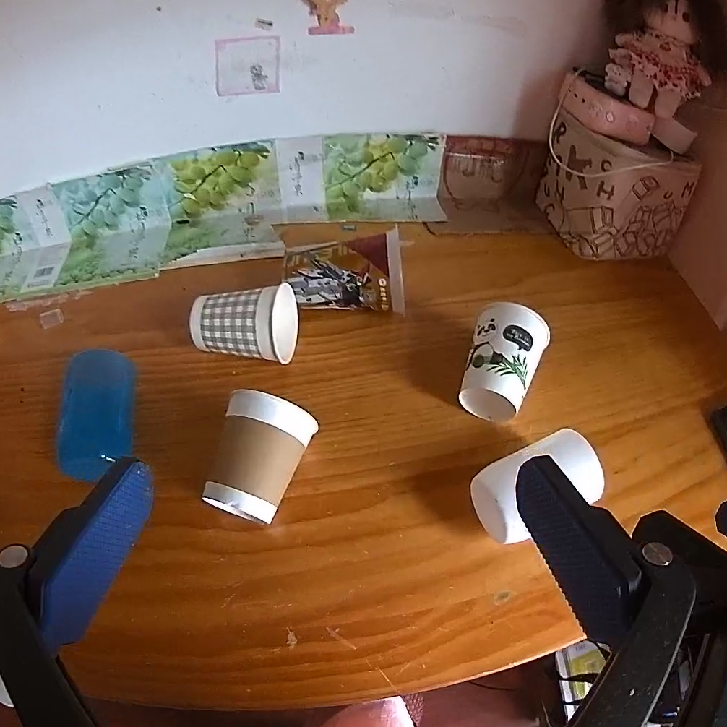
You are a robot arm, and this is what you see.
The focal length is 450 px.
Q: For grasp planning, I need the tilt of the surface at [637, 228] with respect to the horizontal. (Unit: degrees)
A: 86°
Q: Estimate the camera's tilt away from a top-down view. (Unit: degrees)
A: 37°
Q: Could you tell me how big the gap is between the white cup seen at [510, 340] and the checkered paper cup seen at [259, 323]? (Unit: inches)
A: 6 in
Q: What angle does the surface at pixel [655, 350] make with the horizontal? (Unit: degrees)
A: 0°
